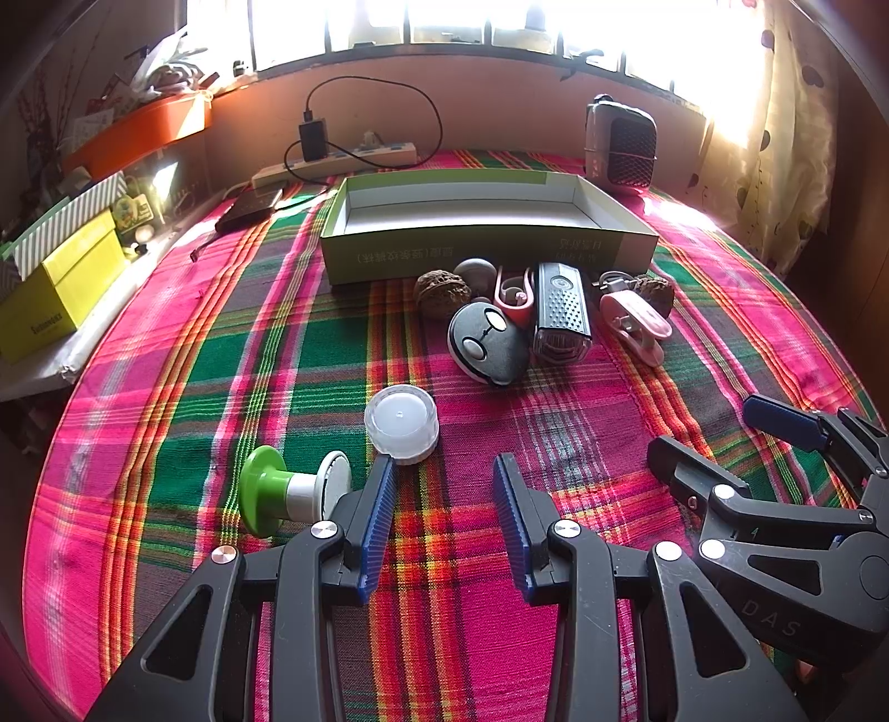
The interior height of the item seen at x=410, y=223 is 3 centimeters.
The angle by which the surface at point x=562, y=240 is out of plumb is 1 deg.
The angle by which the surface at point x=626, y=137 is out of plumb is 10 deg.
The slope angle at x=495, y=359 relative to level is 24 deg.
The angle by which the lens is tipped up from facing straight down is 44 deg.
